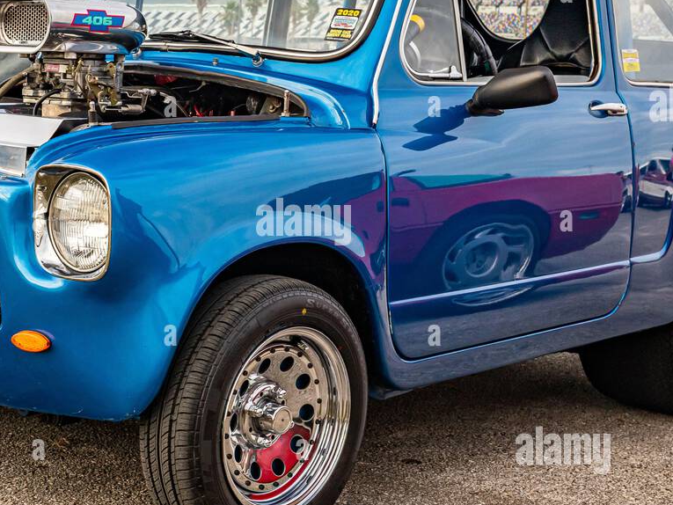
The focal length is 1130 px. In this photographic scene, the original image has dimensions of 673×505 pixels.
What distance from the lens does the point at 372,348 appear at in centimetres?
372

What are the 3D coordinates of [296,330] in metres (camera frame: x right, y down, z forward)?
(-0.12, 0.23, 3.36)

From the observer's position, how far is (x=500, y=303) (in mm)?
4076

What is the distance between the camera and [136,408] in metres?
3.06

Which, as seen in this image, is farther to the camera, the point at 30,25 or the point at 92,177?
the point at 30,25

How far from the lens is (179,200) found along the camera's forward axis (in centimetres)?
303

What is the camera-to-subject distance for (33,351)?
3.07 metres

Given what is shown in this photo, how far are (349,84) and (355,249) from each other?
0.60m

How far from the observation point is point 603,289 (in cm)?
451

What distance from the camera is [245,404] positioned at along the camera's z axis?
335 cm

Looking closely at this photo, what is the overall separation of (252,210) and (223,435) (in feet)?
2.15

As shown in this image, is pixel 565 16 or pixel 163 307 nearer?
pixel 163 307

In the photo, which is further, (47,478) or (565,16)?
(565,16)

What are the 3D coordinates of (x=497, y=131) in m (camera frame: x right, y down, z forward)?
(0.57, -0.43, 4.01)

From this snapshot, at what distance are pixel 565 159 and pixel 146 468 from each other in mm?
1998

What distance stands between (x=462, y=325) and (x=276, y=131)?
101 centimetres

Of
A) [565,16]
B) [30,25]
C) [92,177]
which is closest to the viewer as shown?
[92,177]

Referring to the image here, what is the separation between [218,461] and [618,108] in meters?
2.30

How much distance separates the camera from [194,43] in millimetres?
4213

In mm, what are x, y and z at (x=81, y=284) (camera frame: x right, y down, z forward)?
(-682, 86, 3000)

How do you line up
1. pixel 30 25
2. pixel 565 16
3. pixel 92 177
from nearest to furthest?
pixel 92 177
pixel 30 25
pixel 565 16

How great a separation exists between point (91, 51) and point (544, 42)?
6.45 feet

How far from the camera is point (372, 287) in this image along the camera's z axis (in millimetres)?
3596
